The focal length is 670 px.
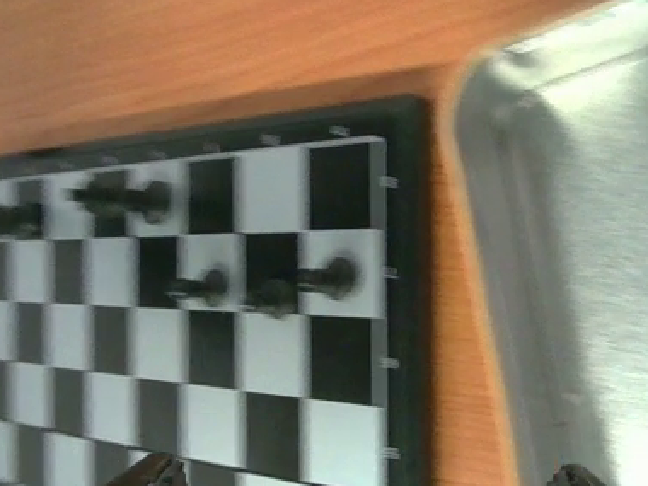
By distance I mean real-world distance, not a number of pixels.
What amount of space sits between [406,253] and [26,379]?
22.8 cm

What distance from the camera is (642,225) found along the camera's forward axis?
0.657ft

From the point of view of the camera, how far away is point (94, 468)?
319 millimetres

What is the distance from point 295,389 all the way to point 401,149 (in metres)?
0.099

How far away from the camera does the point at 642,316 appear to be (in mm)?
200

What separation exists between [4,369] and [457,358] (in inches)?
10.00

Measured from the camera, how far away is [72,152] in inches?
13.08

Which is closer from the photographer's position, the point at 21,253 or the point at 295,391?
the point at 295,391

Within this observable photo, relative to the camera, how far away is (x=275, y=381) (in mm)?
260

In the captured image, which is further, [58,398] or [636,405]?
[58,398]

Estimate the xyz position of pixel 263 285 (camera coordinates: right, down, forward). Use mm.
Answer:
(-23, 17, 262)

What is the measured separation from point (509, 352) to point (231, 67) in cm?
18.4

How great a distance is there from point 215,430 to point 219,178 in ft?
0.341

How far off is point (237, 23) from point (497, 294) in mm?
180

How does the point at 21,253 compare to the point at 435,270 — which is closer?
the point at 435,270

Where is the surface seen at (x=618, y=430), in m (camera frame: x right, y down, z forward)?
(0.092, 0.059, 0.202)

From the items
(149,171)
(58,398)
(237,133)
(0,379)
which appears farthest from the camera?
(0,379)

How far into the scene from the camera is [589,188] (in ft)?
0.688

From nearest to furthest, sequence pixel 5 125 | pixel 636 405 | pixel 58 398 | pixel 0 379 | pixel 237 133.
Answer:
1. pixel 636 405
2. pixel 237 133
3. pixel 58 398
4. pixel 0 379
5. pixel 5 125

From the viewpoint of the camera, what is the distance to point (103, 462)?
1.035 ft

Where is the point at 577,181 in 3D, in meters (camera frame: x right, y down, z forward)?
(0.082, -0.020, 0.212)

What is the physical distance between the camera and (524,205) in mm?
221

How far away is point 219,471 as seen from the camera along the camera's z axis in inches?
10.81
